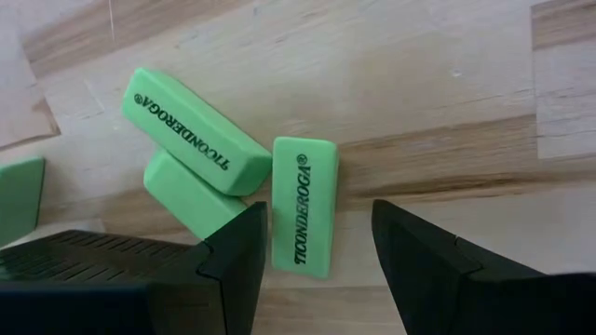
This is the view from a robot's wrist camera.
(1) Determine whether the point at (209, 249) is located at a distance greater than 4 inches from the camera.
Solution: no
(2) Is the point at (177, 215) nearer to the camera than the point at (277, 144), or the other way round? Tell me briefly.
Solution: The point at (277, 144), I think.
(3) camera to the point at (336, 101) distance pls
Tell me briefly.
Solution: Depth: 4.1 inches.
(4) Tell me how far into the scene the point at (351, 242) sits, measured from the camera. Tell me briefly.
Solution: The camera is 4.7 inches from the point at (351, 242).
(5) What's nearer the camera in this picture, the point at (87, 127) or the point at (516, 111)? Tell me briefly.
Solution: The point at (516, 111) is the nearer one.
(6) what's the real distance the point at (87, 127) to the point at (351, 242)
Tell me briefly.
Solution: Somewhere around 5.0 inches.
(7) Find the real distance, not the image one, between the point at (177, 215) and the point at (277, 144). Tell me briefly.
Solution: About 2.1 inches, straight-line.
